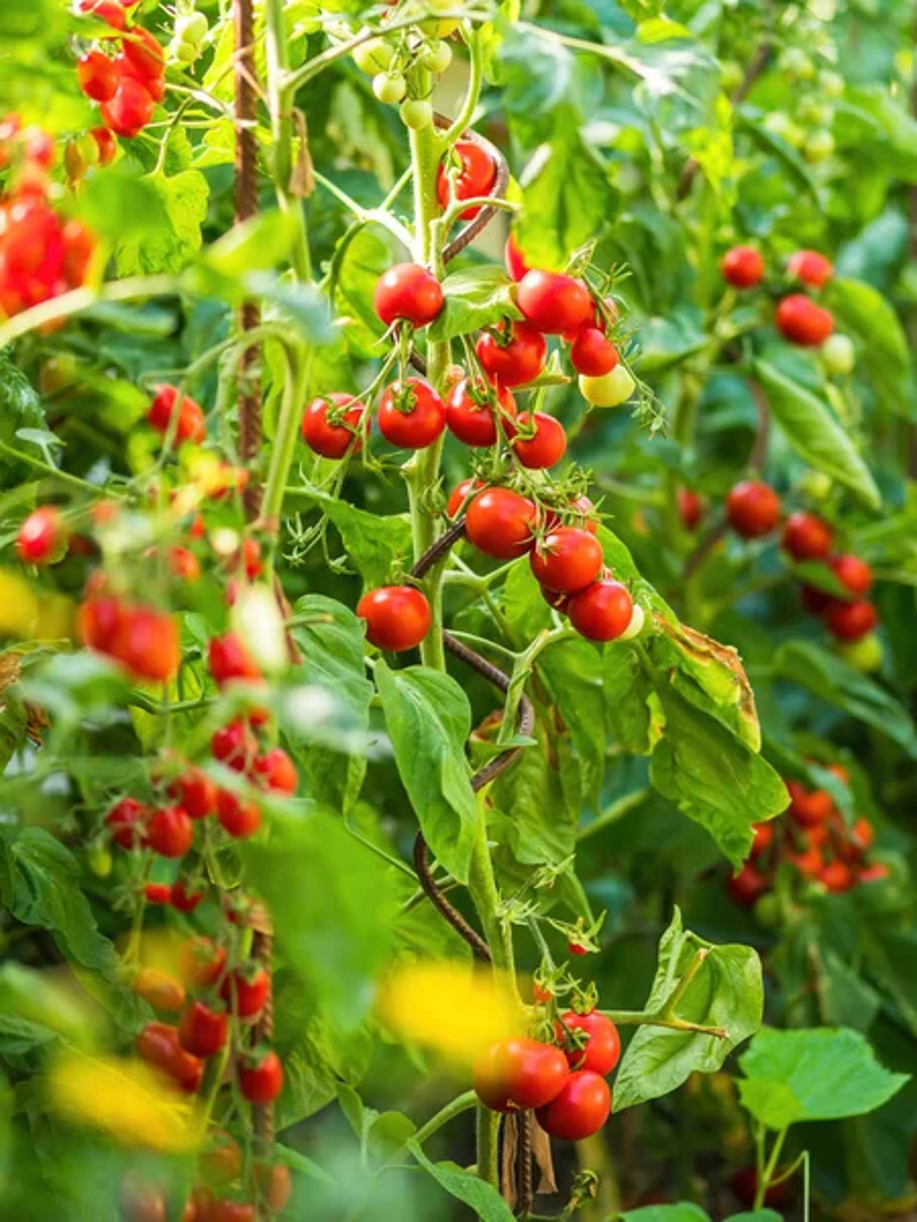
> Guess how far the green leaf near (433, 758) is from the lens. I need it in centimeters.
90 cm
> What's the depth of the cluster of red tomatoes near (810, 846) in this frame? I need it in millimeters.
1507 mm
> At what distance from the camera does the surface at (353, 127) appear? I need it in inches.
52 in
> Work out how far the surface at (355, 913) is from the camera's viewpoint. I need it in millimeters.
711 mm
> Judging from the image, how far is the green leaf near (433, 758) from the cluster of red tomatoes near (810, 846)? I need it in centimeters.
65 cm
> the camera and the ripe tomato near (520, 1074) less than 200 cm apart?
yes
